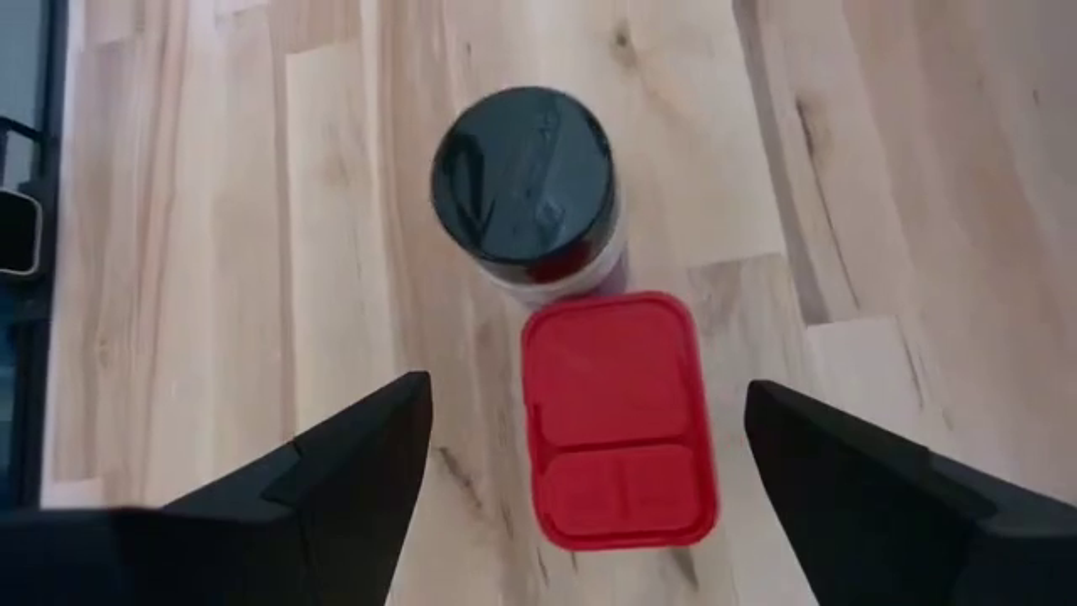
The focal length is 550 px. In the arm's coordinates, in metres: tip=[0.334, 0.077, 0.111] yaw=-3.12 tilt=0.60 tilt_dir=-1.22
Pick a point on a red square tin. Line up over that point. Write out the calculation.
Red square tin: pixel (615, 441)
Going straight down, the gripper lands at: (609, 407)
Offset right in the image: about 0.001 m
Offset up in the image: about -0.009 m
Image right, in the arm's axes = (cos(yaw), sin(yaw)) = (cos(-3.12), sin(-3.12)) = (-1.000, -0.022)
Image up, in the arm's axes = (-sin(yaw), cos(yaw)) = (0.022, -1.000)
Move = offset right * image right + offset up * image up = 0.001 * (-1.000, -0.022) + (-0.009) * (0.022, -1.000) = (-0.001, 0.009) m
New position = tip + move = (0.334, 0.077) + (-0.001, 0.009) = (0.333, 0.086) m
Length of the move = sqrt((-0.001)^2 + 0.009^2) = 0.009 m
Already lined up (within 0.02 m)? 0.009 < 0.02, so yes
